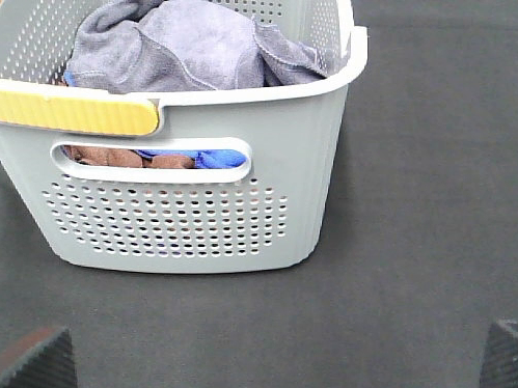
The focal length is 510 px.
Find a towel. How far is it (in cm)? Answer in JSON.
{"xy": [192, 47], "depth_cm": 50.1}
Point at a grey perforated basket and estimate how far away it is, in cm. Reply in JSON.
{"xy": [188, 208], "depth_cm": 35.4}
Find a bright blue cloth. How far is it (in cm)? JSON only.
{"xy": [220, 160], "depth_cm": 42.6}
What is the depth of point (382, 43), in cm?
67.2
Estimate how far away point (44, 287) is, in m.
0.42
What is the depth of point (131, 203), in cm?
35.0
